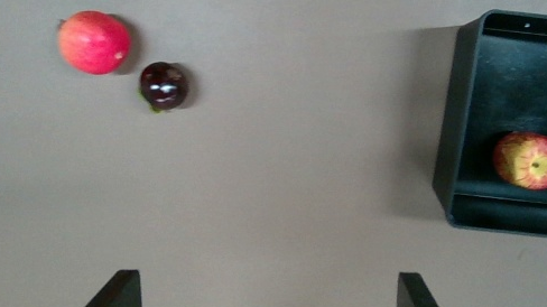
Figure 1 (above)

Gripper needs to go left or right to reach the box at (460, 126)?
right
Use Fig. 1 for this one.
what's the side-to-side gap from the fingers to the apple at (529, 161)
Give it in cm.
right: 28.5cm
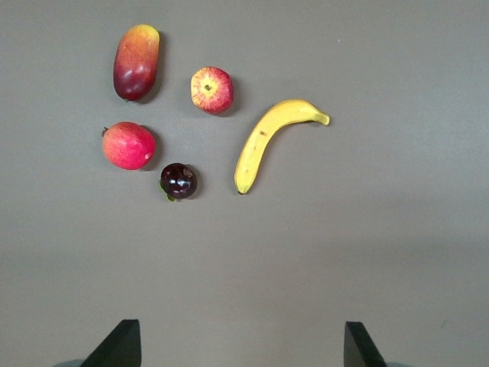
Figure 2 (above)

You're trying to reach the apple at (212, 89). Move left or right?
left
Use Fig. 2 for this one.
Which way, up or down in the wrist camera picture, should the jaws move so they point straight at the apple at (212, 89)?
up
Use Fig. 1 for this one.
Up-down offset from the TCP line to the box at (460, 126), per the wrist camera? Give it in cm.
up: 3.9cm
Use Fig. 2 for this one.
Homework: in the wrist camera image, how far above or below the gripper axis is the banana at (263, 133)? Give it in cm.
up: 14.6cm
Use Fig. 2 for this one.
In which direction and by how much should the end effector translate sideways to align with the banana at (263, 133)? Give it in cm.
right: 0.9cm
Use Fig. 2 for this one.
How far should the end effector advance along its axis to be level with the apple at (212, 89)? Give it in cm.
roughly 38.1cm
